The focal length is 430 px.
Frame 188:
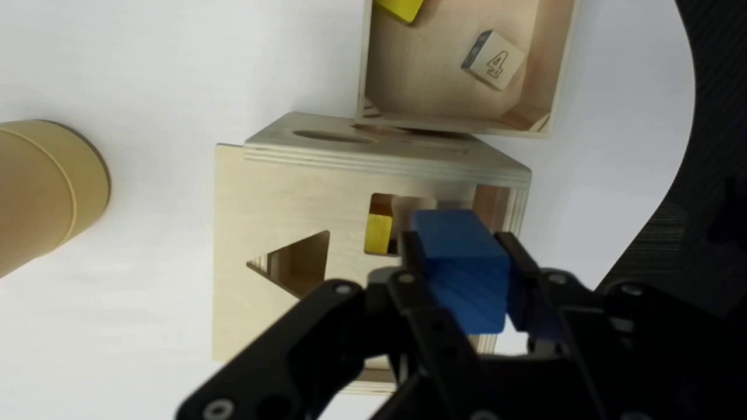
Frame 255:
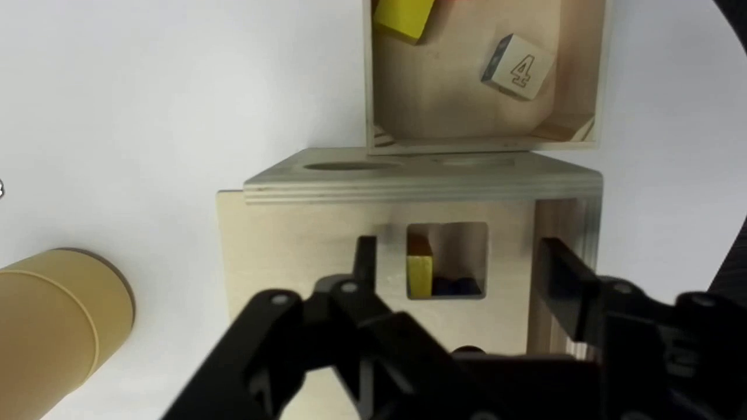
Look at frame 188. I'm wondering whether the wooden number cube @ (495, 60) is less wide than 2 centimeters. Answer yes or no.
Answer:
No
